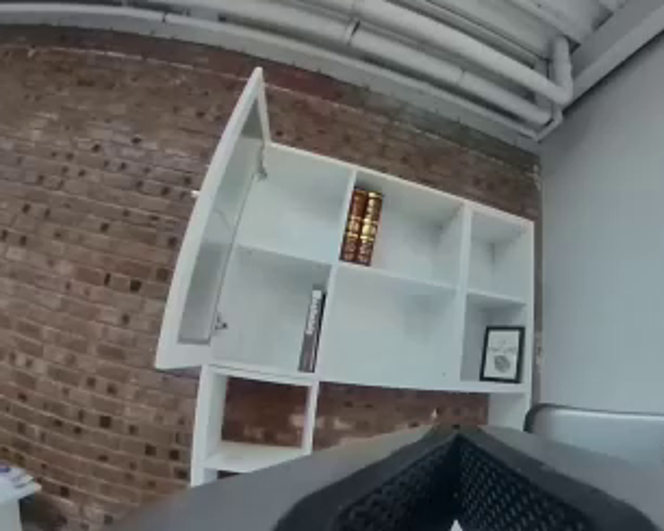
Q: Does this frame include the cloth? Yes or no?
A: no
Q: What depth does the camera see the point at (352, 393) at? Answer in centimetres.
A: Close to 116.8 centimeters.
Q: The point at (406, 219) closer than 160 centimeters to the lens? Yes or no?
A: yes
